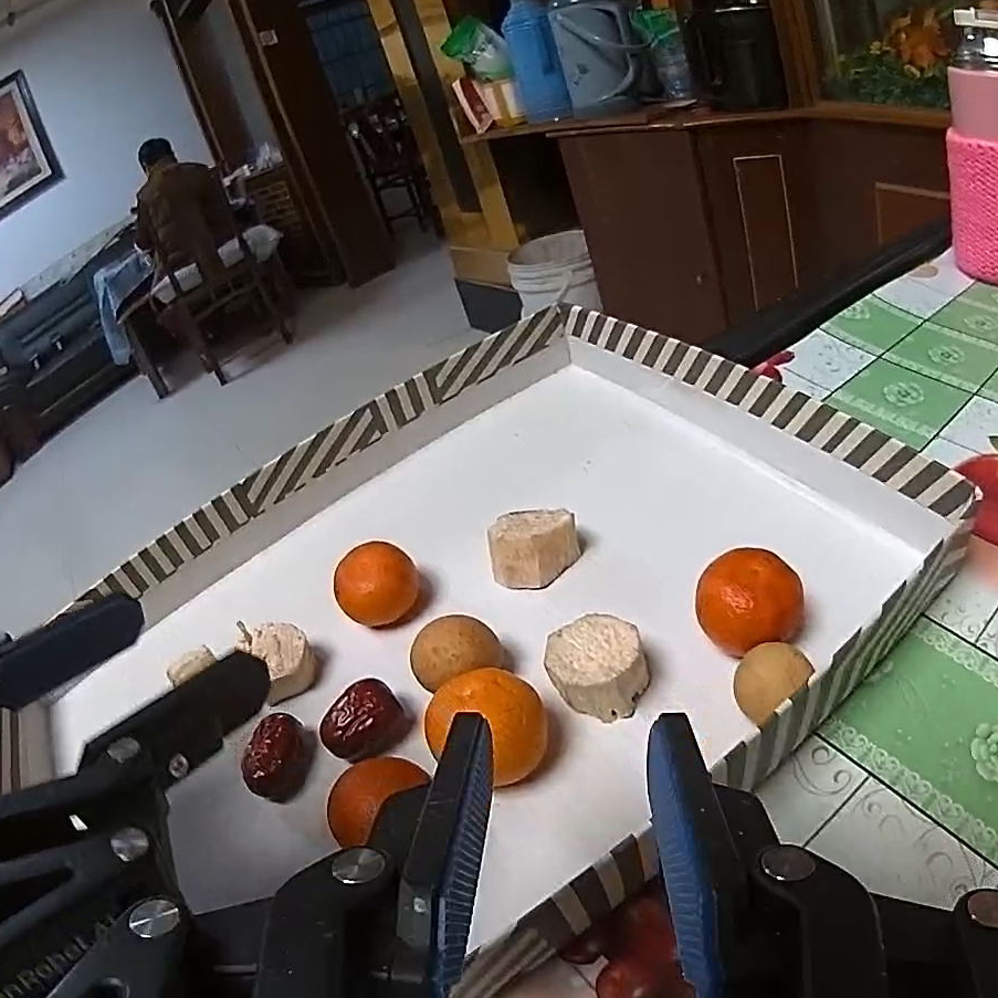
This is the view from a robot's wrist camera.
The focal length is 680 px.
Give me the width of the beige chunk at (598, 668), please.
2.7 centimetres.

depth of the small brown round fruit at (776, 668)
17.5 centimetres.

